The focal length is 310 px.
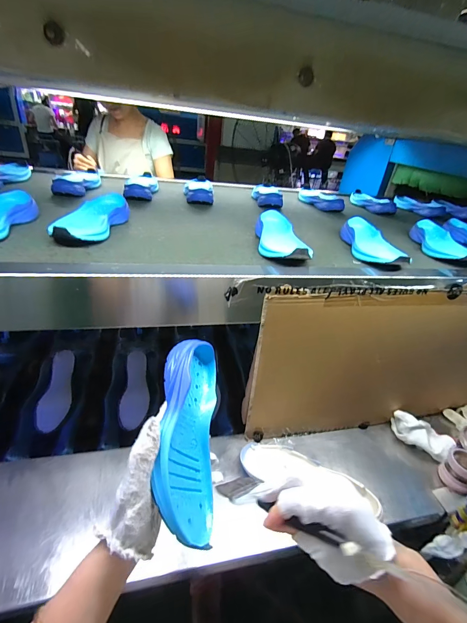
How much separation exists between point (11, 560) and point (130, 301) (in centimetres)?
53.6

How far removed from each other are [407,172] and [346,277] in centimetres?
104.3

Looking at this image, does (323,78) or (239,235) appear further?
(239,235)

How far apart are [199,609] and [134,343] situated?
86.2cm

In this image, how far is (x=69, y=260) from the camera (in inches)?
19.00

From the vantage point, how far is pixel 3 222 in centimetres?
53.3

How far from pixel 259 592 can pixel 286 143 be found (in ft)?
7.133

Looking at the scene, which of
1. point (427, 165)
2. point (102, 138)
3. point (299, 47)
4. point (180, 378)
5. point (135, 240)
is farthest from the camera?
point (102, 138)

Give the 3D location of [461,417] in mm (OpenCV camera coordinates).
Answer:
(634, 294, 849)

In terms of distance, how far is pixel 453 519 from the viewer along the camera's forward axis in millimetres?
627

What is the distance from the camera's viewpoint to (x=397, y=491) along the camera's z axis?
68.1 centimetres

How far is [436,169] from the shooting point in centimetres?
113.0

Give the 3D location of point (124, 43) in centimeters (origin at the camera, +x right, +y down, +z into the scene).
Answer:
(-8.6, -21.0, 24.0)

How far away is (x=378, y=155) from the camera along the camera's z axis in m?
1.337

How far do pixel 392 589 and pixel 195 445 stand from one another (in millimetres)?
227

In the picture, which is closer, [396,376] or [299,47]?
[299,47]

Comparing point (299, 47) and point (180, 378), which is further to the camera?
point (180, 378)

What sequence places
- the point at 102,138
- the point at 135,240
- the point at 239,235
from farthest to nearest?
the point at 102,138, the point at 239,235, the point at 135,240

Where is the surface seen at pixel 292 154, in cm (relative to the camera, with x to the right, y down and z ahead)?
(37.9, -100.7, 195.5)

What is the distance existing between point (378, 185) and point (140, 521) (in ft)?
5.038

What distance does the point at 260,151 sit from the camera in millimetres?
1911

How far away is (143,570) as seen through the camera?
70.4cm

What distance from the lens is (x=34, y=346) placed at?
945mm
